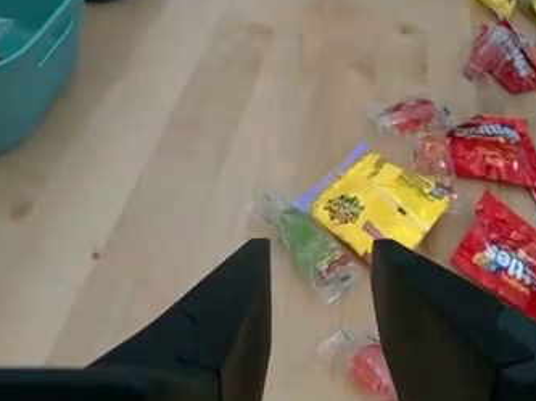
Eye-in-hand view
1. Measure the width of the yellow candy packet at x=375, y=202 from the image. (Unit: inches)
Around 3.0 in.
